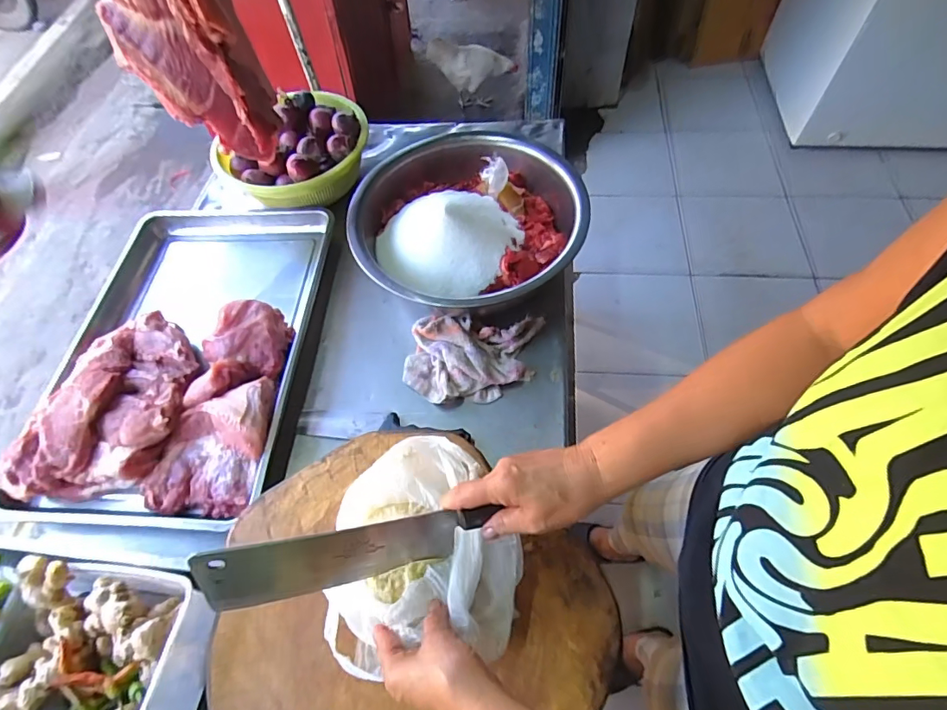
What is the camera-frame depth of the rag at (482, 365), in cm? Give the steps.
Opposite edges: (402, 373), (533, 373)
True size parallel to the image plane ≈ 20.5 cm
Apparent size = 533 - 402 = 131 px
Focal length ≈ 490 px
Depth = focal length · true size / apparent size = 490 · 20.5 / 131 = 76.7 cm
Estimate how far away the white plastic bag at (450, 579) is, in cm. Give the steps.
Opposite edges: (381, 455), (380, 681)
True size parallel to the image plane ≈ 22.8 cm
Apparent size = √((381 - 380)² + (681 - 455)²) = 226 px
Depth = focal length · true size / apparent size = 490 · 22.8 / 226 = 49.4 cm
